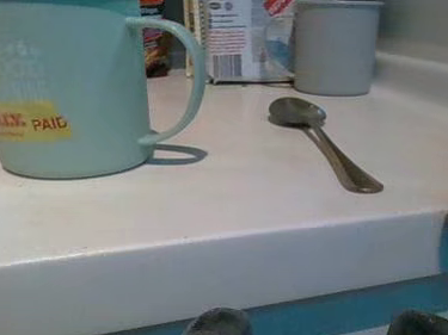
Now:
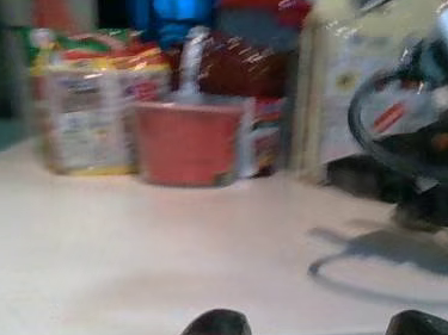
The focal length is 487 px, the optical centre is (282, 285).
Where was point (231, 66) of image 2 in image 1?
out of view
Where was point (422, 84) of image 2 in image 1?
out of view
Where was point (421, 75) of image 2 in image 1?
out of view
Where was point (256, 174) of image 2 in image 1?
[141, 74]
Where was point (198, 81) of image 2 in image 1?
out of view
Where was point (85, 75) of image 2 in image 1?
out of view
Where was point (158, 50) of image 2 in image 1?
out of view
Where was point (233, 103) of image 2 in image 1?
out of view
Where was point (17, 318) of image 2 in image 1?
out of view
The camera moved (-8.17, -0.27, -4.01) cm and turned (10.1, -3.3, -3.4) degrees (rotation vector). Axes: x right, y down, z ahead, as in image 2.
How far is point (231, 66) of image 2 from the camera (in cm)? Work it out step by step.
Match in image 1: out of view, so can't triangulate
Estimated depth: about 58.9 cm
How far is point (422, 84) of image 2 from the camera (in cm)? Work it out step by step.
Match in image 1: out of view, so can't triangulate
Estimated depth: about 24.3 cm
